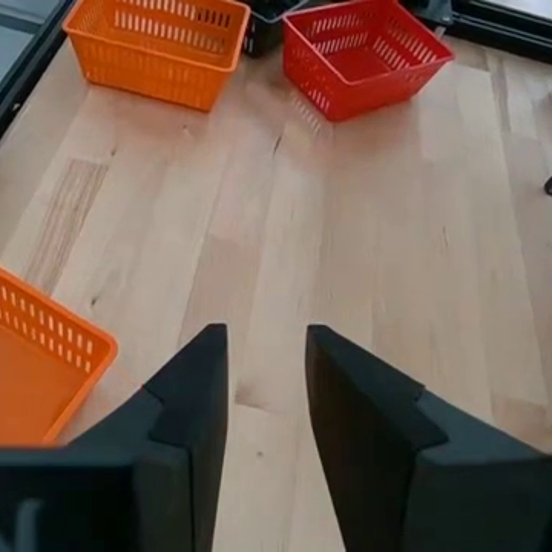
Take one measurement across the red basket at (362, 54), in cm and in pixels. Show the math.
Real size ≈ 16.9 cm
Opposite edges: (286, 72), (441, 41)
Size in pixels = √((441 - 286)² + (72 - 41)²) = 158 px
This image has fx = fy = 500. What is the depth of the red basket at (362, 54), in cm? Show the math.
Depth = focal length · real size / size in pixels = 500 · 16.9 / 158 = 53.5 cm
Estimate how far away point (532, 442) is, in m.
0.350
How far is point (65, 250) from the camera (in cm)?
37.1
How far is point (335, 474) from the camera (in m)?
0.085
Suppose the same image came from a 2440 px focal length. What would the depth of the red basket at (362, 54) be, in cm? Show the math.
Depth = focal length · real size / size in pixels = 2440 · 16.9 / 158 = 261.0 cm
